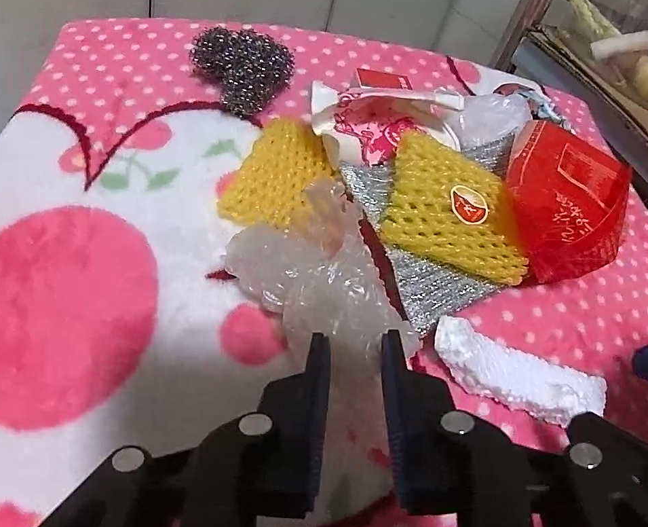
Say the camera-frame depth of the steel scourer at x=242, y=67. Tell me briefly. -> 231 millimeters or so.
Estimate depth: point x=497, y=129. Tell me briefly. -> Estimated at 232 millimeters.
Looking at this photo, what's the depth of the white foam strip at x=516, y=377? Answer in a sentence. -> It's 167 millimeters away.
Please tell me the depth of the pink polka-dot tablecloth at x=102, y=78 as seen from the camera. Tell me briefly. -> 242 millimeters from the camera.
